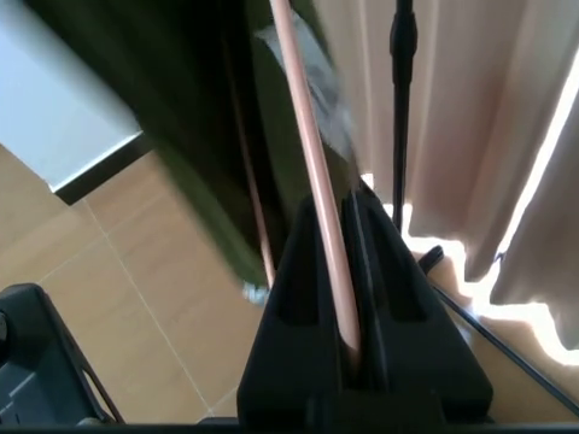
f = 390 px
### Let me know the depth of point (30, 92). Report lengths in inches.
55.4 inches

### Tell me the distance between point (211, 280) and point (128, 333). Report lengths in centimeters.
32.1 centimeters

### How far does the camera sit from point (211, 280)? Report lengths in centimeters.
132.5 centimeters

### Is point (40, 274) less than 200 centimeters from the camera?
yes

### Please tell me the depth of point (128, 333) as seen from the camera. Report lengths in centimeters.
130.9 centimeters

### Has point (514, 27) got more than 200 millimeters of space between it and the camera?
yes

